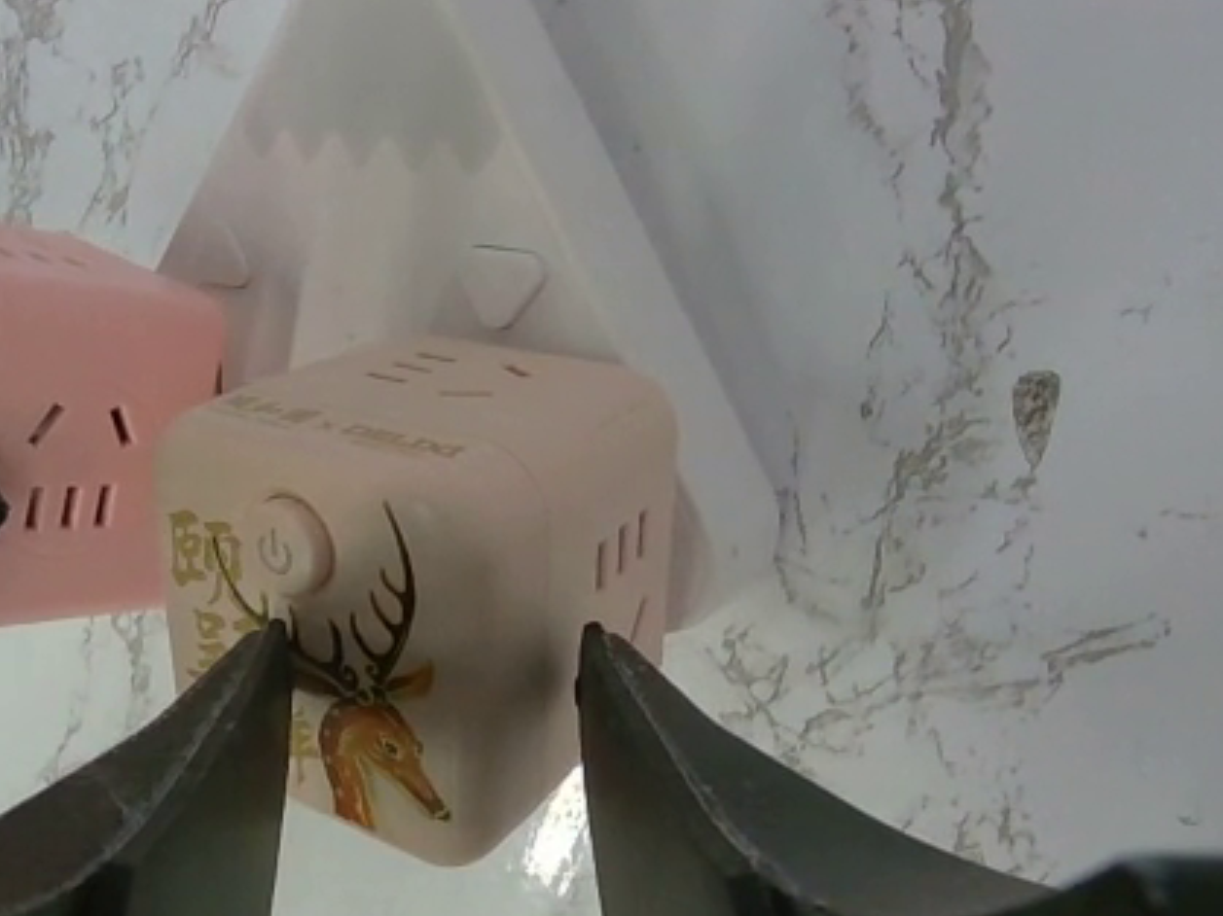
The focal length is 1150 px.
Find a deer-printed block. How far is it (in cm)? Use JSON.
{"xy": [439, 506], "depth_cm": 13.3}
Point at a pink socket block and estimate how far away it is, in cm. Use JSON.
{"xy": [18, 345], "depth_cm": 17.1}
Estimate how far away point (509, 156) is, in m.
0.186
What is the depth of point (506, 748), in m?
0.145
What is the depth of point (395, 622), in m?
0.139
